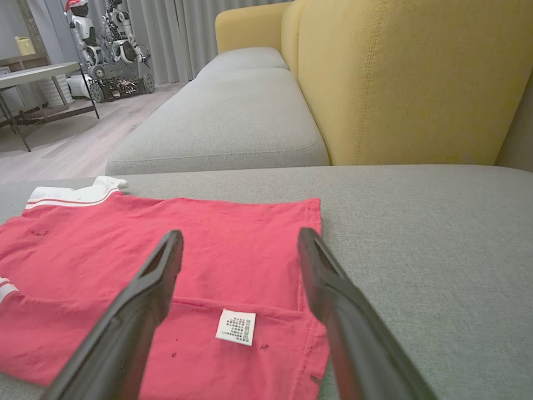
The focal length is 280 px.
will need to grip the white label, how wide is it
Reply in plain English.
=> The white label: about 1in.
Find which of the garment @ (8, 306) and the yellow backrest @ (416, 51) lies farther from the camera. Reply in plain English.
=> The yellow backrest is deeper.
